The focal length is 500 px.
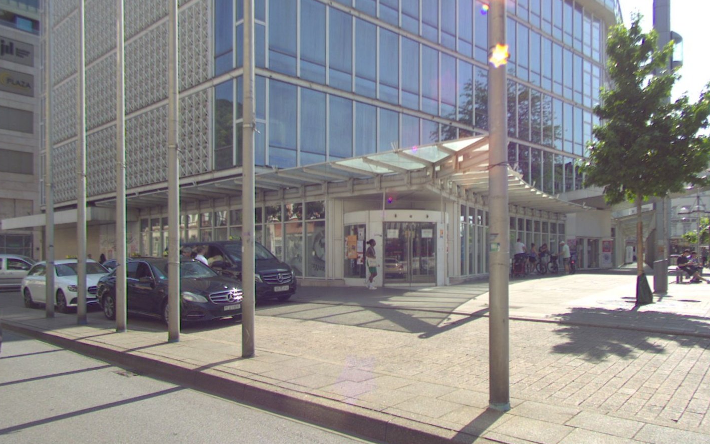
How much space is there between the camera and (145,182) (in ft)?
89.7

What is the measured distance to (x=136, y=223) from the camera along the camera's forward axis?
97.9ft

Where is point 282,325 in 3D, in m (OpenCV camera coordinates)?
(-1.48, 2.06, 10.12)

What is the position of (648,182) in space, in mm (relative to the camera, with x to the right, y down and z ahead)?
(7062, -929, 12063)

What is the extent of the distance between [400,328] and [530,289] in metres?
9.03

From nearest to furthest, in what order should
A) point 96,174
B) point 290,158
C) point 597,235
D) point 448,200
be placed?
point 448,200 < point 290,158 < point 96,174 < point 597,235

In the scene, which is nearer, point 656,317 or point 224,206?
point 656,317

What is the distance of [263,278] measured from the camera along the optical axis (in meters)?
13.7

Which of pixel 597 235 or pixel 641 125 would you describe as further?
pixel 597 235

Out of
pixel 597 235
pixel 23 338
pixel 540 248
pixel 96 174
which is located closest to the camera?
pixel 23 338

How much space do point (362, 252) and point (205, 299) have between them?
29.1 ft

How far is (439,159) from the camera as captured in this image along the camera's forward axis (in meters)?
15.1

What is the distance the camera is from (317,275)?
20.5 m

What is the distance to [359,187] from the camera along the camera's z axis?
18.4 metres

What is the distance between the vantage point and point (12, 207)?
5260 centimetres

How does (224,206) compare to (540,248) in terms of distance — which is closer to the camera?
(224,206)

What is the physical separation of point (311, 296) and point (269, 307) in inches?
111

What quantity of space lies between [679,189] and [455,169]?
536 cm

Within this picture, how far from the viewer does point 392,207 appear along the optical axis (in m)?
20.0

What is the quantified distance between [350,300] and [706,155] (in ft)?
30.0

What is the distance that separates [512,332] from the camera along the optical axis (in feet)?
28.2

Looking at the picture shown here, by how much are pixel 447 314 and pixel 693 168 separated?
6.23m

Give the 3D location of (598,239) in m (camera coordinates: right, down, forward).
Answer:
(18.27, 1.29, 37.43)
